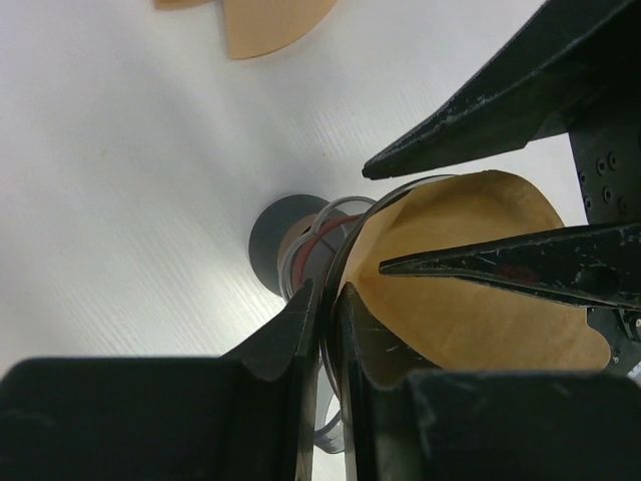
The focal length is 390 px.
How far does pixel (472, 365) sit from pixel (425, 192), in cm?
My estimate is 8.1 centimeters.
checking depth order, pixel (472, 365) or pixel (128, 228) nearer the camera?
Pixel (472, 365) is closest.
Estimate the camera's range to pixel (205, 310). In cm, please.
Around 32.4 centimeters.
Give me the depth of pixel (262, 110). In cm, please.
About 31.8 centimeters.
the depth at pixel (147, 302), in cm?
It's 30.9 centimeters away.
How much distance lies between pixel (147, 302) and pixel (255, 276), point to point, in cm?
My estimate is 8.7 centimeters.
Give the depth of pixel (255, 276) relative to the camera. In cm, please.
Looks like 33.3 centimeters.
